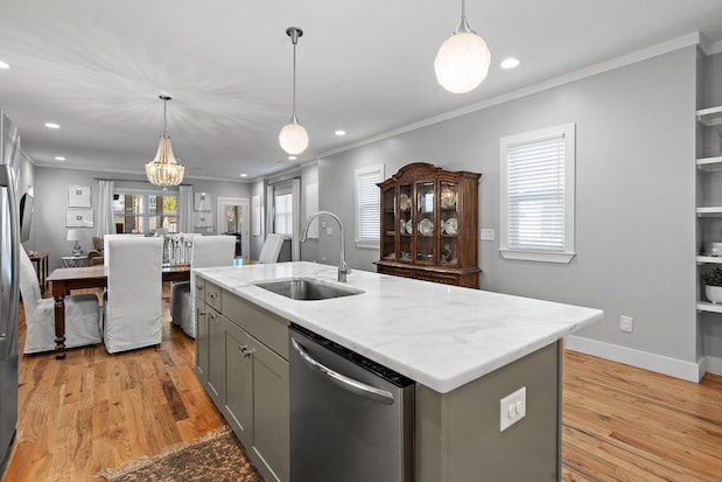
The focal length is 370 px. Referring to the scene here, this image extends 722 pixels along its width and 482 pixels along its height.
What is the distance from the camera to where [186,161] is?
7.61 m

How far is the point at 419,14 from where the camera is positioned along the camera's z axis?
243 cm

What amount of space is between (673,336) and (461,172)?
89.4 inches

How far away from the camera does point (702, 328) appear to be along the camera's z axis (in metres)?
2.87

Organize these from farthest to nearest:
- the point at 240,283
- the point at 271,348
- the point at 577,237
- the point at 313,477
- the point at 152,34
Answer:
the point at 577,237 → the point at 152,34 → the point at 240,283 → the point at 271,348 → the point at 313,477

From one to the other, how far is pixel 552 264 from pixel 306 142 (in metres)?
2.56

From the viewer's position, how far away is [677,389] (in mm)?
2633

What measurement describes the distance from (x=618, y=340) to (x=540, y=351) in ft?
8.59

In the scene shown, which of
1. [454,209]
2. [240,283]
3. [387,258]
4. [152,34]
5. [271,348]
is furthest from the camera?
[387,258]

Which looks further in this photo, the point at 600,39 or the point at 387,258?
the point at 387,258

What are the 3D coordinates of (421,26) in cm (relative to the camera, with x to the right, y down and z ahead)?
(42, -151, 257)

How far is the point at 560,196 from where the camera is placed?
343 centimetres

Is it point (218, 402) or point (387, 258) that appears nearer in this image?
point (218, 402)

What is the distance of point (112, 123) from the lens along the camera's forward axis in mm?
4749

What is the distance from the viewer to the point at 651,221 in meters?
2.92

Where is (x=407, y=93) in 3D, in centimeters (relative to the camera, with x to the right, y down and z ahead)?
(49, -155, 386)

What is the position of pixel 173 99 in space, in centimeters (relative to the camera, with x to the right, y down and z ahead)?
(-202, -152, 393)

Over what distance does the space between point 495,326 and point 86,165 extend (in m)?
9.31

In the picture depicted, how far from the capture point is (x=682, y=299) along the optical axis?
2.79 meters

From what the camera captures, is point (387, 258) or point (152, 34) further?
point (387, 258)

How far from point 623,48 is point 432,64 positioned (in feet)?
4.82

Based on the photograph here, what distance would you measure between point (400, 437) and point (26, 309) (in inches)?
155

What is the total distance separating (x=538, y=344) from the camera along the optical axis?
3.44 ft
